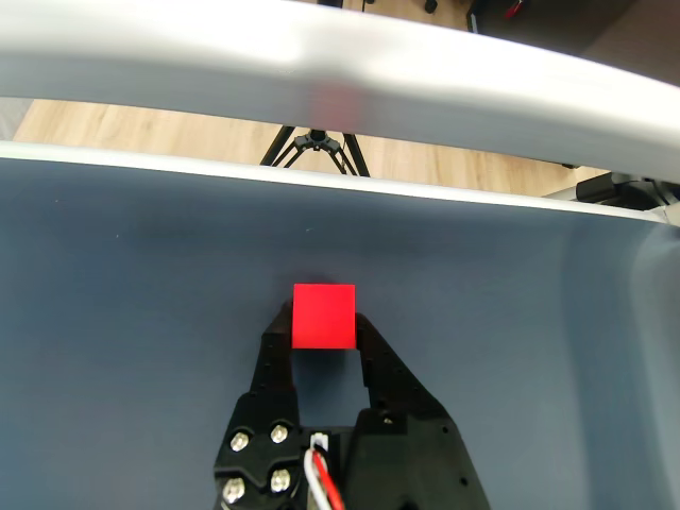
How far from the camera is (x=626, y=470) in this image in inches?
6.36

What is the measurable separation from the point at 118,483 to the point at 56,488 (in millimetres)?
31

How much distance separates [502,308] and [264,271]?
16.4cm

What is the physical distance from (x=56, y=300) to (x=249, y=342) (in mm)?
114

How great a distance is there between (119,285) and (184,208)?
0.194 ft

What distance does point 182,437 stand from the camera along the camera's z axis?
13.9 cm

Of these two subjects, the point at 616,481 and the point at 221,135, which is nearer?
the point at 616,481

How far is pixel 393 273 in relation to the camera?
0.18 m

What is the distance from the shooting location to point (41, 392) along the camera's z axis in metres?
0.14

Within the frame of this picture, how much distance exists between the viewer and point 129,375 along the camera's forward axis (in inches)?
5.71

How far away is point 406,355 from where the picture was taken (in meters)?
0.16

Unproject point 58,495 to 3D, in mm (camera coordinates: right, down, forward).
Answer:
(-138, 122, 126)

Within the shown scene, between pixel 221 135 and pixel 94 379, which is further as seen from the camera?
pixel 221 135

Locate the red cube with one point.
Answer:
[323, 315]

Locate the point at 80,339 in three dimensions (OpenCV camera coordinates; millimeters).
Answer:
(-143, 48, 147)

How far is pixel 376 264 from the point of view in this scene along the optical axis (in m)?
0.18

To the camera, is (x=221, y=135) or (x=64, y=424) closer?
(x=64, y=424)

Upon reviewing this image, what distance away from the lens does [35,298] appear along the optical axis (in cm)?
14.9
